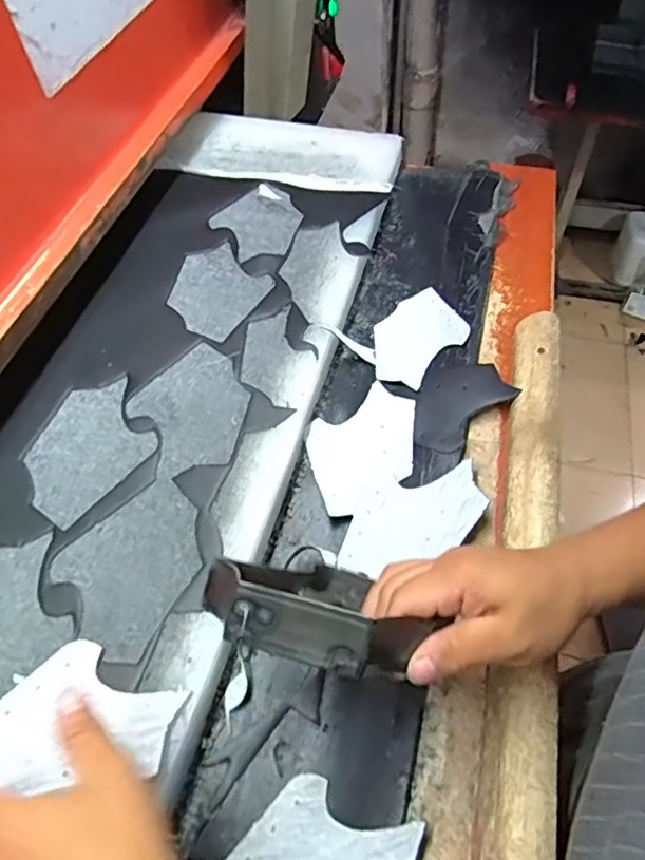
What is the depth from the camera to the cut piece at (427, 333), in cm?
64.8
